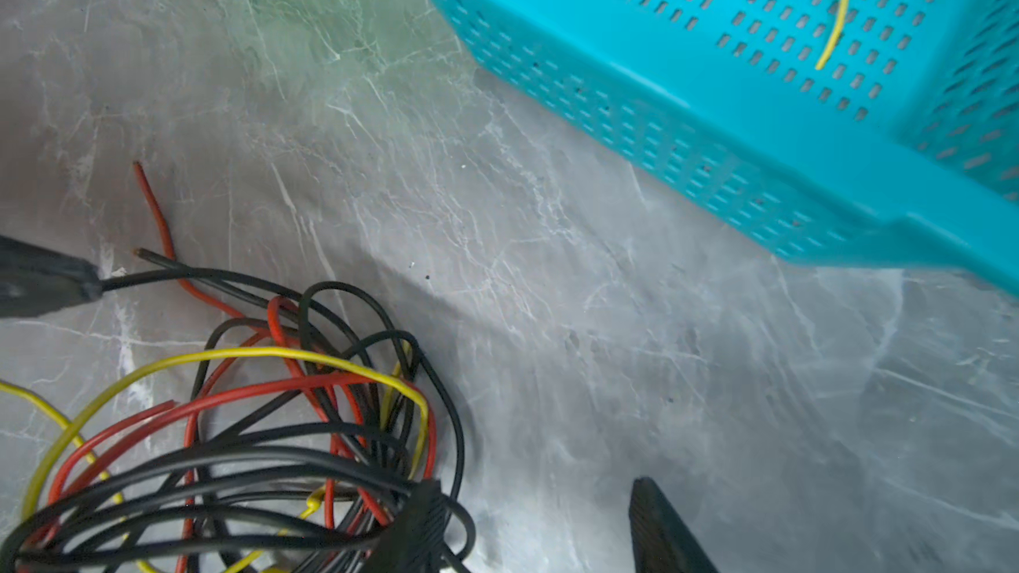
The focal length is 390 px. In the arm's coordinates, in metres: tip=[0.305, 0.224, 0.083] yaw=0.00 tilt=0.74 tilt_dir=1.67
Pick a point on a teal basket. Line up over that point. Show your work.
Teal basket: at (936, 143)
Going straight down, the gripper lands at: (560, 457)
Error right in the image ≈ 0.148 m
Error up in the image ≈ 0.113 m
Image right, in the arm's axes = (cos(yaw), sin(yaw)) = (cos(0.00), sin(0.00)) = (1.000, 0.000)
Image up, in the arm's axes = (-sin(yaw), cos(yaw)) = (0.000, 1.000)
Move = error right × image right + error up × image up = 0.148 × (1.000, 0.000) + 0.113 × (0.000, 1.000) = (0.148, 0.113) m
Target = tip + move = (0.305, 0.224) + (0.148, 0.113) = (0.453, 0.337) m
Length of the move = √(0.148² + 0.113²) = 0.186 m
Lined up to begin with (within 0.02 m)? 0.186 ≥ 0.02, so no
